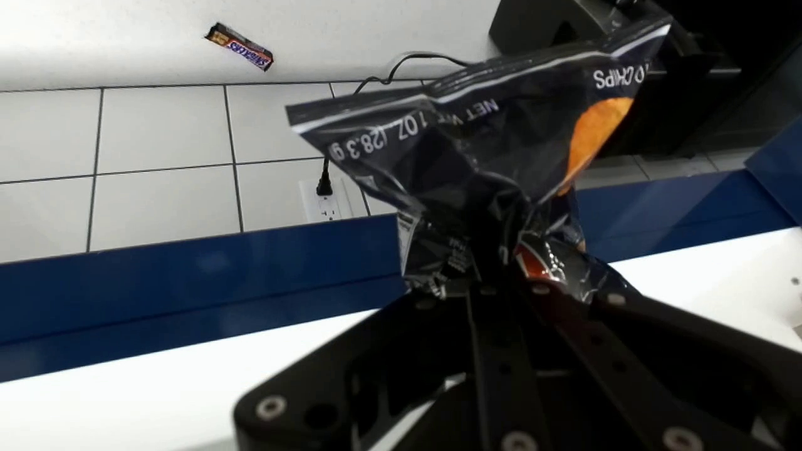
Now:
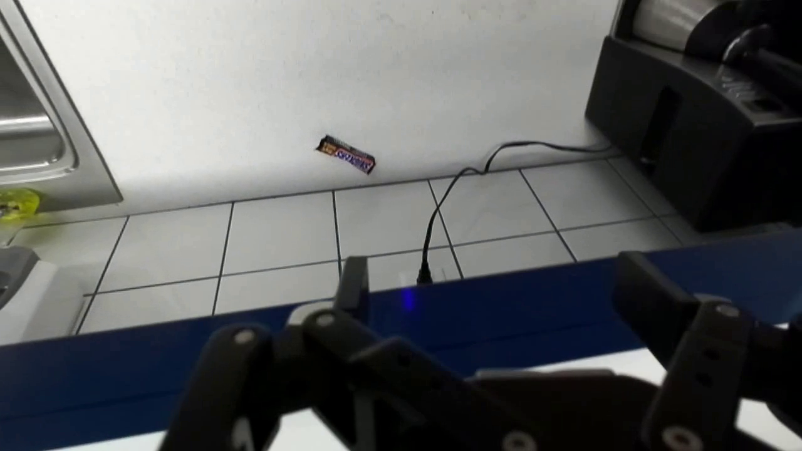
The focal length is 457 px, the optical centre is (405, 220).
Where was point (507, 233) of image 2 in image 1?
hidden
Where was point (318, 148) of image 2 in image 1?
[207, 36]
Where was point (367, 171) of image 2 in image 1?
[264, 68]
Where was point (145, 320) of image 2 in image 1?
[4, 222]
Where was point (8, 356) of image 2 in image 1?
out of view
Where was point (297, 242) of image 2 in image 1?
[185, 141]
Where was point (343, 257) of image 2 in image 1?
[239, 160]
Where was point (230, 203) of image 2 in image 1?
[99, 89]
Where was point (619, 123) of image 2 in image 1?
[519, 48]
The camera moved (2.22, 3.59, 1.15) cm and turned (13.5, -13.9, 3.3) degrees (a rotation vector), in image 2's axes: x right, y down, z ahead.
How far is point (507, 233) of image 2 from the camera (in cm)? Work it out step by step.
Match in image 1: hidden, so can't triangulate
Estimated depth ≈ 86.0 cm
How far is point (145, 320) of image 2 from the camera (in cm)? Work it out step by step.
Match in image 1: (4, 222)
Lens distortion: small
Without the rotation = (4, 222) rotated by (-13.5, 13.9, -3.3) degrees = (163, 341)
Disparity in y = 341 - 320 = 21 px
Pixels from centre = 341 - 220 = 121 px
Depth = (focal length × move down - pixels from centre × move ahead) / disparity = (457 × 3.59 - 121 × 1.15) / 21 = (1640.63 - 139.15) / 21 = 1501.48 / 21 = 71.5 cm
